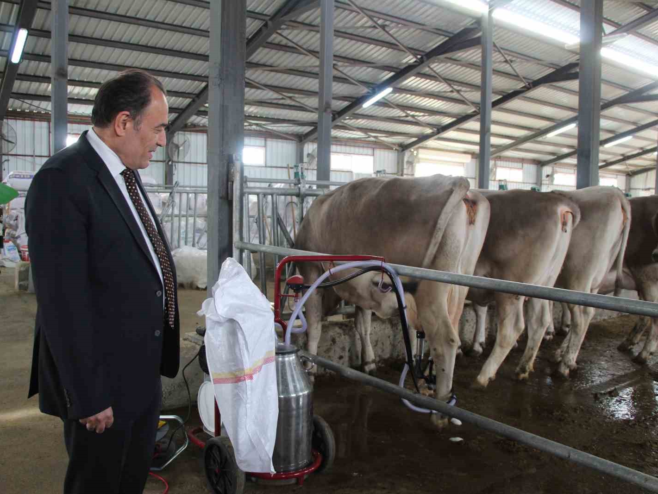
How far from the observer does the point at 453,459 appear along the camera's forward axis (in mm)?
2973

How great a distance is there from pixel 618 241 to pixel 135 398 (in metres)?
5.12

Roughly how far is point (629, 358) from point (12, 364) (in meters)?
6.37

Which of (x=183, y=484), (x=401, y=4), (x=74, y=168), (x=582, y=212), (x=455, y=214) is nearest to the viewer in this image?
(x=74, y=168)

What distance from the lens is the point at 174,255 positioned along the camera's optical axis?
8622 millimetres

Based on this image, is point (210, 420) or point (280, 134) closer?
point (210, 420)

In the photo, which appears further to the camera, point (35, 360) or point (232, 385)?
point (232, 385)

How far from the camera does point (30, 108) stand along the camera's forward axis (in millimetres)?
17155

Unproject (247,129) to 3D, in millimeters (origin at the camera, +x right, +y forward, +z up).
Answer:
(-3531, 21104, 5093)

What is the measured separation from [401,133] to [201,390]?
22.4 m

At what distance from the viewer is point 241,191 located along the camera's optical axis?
147 inches

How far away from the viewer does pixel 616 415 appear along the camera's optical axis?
12.4 ft

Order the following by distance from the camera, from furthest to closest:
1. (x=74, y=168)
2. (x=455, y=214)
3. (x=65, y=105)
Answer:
(x=65, y=105) → (x=455, y=214) → (x=74, y=168)

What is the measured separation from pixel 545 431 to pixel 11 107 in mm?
19325

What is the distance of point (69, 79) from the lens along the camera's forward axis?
1536cm

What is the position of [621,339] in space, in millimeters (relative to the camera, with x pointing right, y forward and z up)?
(3756, 6207, -1191)

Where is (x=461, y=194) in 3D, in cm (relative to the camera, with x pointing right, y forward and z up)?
(99, 361, 39)

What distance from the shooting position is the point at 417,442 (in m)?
3.20

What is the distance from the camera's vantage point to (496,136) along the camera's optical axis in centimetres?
2559

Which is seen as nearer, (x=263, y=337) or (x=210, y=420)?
(x=263, y=337)

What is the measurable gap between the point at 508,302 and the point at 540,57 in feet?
51.6

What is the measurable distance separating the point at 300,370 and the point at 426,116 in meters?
21.1

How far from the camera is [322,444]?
2.73 metres
